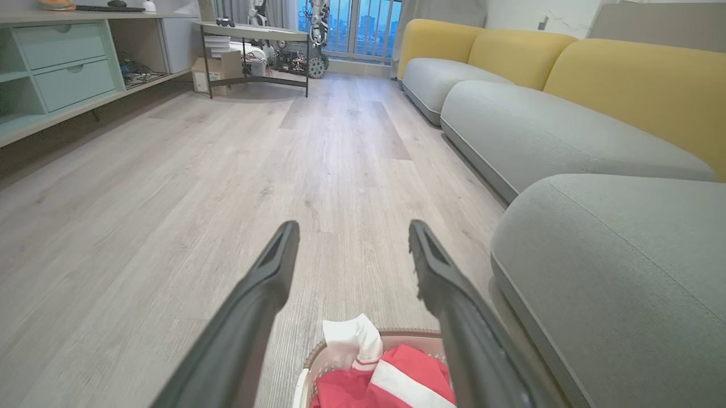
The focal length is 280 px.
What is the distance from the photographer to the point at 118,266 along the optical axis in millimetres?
674

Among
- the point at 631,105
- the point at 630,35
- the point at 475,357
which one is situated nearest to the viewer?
the point at 475,357

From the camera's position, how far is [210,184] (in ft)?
3.376

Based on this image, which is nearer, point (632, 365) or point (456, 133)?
point (632, 365)

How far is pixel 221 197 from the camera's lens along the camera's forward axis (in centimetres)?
96.8

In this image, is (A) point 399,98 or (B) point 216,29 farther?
(A) point 399,98

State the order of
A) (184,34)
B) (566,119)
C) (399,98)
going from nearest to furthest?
(566,119), (184,34), (399,98)

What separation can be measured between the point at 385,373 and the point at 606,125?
116.1 centimetres

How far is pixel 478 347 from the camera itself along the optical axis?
61mm

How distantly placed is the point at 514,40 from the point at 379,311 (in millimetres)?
2238

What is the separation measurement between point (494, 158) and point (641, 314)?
87.7 centimetres

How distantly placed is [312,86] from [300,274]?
227.7cm

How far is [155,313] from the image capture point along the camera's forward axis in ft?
1.922

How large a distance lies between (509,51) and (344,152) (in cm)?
160.2

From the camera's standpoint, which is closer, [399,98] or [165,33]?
[165,33]

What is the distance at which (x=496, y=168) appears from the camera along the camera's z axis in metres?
1.140

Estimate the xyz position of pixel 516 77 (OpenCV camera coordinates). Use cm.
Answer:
(110.1, -82.5, 193.1)

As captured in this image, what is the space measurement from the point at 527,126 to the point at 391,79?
270.0cm

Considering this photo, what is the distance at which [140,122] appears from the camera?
1458 mm

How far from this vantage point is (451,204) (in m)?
1.103

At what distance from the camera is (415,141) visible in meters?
1.669

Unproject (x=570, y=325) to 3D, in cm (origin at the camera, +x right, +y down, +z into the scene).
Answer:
(35.9, 22.6, 45.9)

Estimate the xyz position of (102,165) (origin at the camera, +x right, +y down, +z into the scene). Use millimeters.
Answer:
(-1014, -112, 1056)
